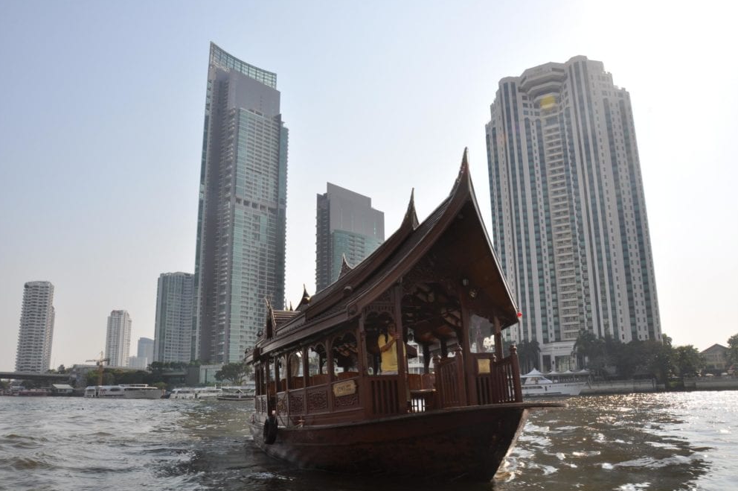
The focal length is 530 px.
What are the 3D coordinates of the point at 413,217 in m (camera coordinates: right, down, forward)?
(0.86, -0.54, 10.28)

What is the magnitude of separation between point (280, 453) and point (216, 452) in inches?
165

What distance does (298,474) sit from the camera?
9.84 meters

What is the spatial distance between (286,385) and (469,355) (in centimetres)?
467

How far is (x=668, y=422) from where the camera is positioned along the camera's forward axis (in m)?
20.7

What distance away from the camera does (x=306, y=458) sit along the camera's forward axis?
32.6 ft

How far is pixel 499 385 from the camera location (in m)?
8.18

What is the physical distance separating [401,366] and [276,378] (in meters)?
5.12

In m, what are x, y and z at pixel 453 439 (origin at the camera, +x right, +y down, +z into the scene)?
(1.24, 2.83, 7.74)

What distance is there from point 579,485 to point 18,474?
1123 centimetres

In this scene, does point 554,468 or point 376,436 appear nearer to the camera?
point 376,436

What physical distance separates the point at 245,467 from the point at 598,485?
284 inches

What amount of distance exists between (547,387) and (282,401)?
2114 inches

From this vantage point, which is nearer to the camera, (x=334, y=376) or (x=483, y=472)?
(x=483, y=472)

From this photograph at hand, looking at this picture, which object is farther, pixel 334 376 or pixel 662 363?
pixel 662 363

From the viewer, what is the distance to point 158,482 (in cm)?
1013

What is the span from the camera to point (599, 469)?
32.3ft

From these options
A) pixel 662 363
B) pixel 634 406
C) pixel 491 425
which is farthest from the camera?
pixel 662 363

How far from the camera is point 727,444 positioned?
43.7ft

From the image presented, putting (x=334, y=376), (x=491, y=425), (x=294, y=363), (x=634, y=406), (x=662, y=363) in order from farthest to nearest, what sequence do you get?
(x=662, y=363) > (x=634, y=406) > (x=294, y=363) > (x=334, y=376) > (x=491, y=425)

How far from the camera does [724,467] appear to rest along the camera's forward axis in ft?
32.6

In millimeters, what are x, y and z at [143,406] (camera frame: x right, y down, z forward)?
(-23104, 16540, 54648)

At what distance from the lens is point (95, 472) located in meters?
11.5
